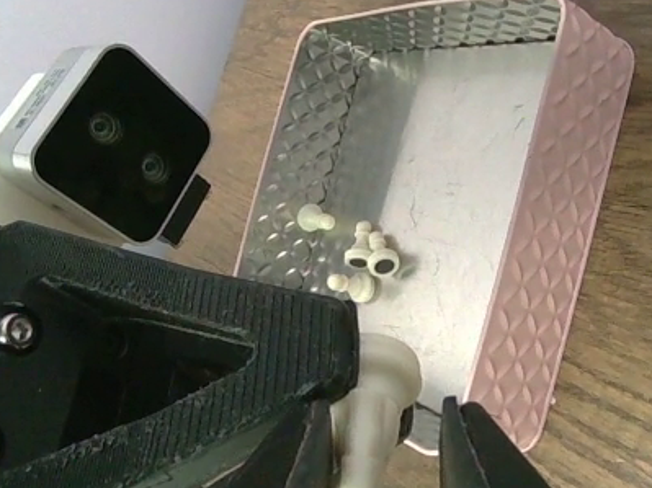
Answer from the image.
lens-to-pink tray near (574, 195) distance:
0.23 meters
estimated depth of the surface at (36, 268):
0.12 meters
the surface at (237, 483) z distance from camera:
0.07 meters
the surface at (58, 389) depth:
0.12 meters
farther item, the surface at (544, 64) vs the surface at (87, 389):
the surface at (544, 64)
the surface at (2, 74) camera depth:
0.51 meters
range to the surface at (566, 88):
0.21 meters
